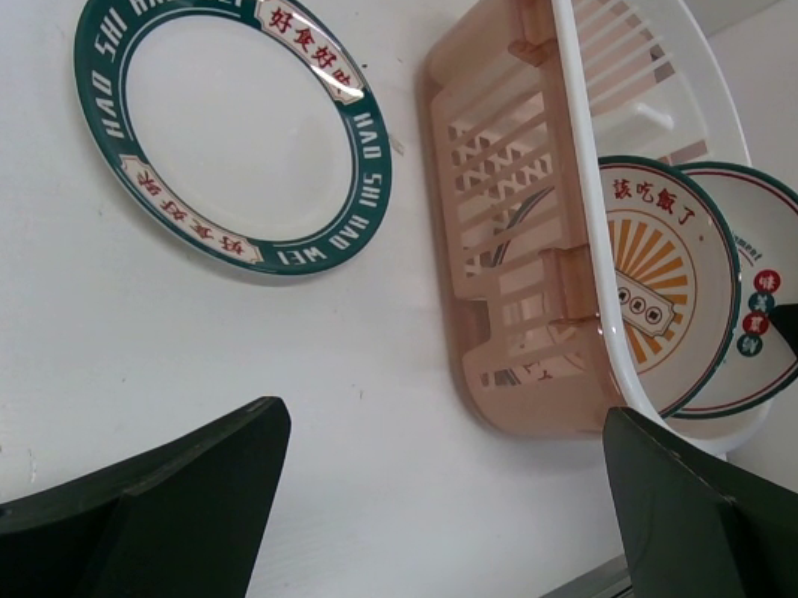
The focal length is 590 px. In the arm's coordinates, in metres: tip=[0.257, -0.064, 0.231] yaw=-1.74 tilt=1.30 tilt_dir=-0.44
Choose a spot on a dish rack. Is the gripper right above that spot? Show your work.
Dish rack: at (553, 76)
Spot straight below the gripper: (152, 469)
Offset right in the picture ≈ 0.146 m
Offset up in the picture ≈ 0.243 m
Picture right, in the arm's axes = (cos(yaw), sin(yaw)) = (cos(-1.74), sin(-1.74)) = (-0.168, -0.986)
Picture up, in the arm's axes = (-sin(yaw), cos(yaw)) = (0.986, -0.168)
Move = offset right × picture right + offset up × picture up = 0.146 × (-0.168, -0.986) + 0.243 × (0.986, -0.168) = (0.215, -0.185) m
Target = tip + move = (0.257, -0.064) + (0.215, -0.185) = (0.472, -0.249) m
Distance to move = √(0.215² + (-0.185)²) = 0.284 m
Lined up (within 0.02 m)? 0.284 ≥ 0.02, so no
